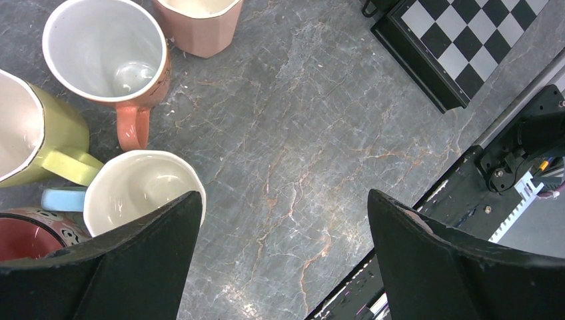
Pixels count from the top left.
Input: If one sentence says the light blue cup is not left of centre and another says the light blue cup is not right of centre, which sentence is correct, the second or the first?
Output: The second.
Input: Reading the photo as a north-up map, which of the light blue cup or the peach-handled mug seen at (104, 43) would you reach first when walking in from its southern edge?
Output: The light blue cup.
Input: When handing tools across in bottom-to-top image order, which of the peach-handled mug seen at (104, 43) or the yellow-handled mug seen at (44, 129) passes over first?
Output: The yellow-handled mug.
